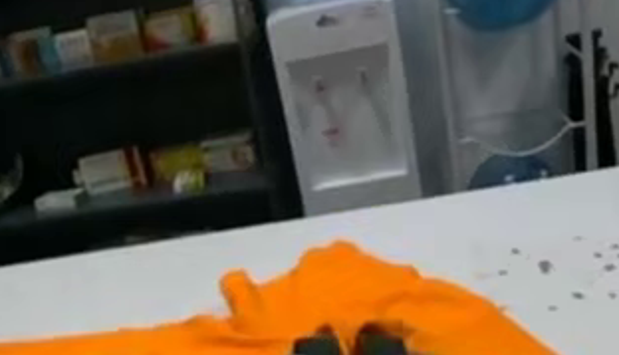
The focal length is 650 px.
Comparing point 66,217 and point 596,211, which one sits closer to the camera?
point 596,211

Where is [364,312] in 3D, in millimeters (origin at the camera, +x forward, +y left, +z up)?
(433, -36, -90)

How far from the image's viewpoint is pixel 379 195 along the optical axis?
5.354ft

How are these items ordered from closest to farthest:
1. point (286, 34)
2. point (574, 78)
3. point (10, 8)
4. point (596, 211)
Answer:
point (596, 211), point (286, 34), point (574, 78), point (10, 8)

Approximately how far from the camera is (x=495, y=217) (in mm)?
538

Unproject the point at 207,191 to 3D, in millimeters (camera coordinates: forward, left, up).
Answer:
(1725, 271, -38)

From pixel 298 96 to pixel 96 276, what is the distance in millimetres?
1033

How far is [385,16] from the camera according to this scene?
1483 mm

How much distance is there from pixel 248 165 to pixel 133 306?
53.72 inches

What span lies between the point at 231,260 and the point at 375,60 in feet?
3.439

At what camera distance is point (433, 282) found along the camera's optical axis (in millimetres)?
451

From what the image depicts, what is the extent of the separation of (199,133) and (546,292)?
1.649m

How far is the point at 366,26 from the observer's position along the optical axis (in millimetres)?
1486

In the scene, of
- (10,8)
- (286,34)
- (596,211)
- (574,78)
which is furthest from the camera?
(10,8)

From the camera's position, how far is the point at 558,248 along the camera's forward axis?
471 millimetres

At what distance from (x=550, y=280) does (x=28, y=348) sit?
1.248ft

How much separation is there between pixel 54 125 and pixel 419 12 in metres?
1.145

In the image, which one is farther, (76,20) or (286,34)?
(76,20)

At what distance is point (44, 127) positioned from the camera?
6.572ft

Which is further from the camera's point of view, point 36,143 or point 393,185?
point 36,143

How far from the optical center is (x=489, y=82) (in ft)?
6.212

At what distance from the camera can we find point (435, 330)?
401 millimetres

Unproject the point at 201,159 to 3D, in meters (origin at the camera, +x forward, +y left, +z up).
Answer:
(1.892, 0.314, 0.051)
